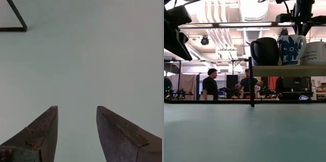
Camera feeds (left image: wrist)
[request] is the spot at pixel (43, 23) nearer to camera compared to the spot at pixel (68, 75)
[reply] no
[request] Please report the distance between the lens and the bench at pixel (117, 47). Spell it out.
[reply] eleven inches
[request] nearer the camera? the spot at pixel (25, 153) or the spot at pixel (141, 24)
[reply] the spot at pixel (25, 153)
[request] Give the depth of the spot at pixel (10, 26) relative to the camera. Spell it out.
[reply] thirteen inches
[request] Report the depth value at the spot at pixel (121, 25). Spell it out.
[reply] twelve inches
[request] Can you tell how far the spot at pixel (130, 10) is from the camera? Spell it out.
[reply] twelve inches
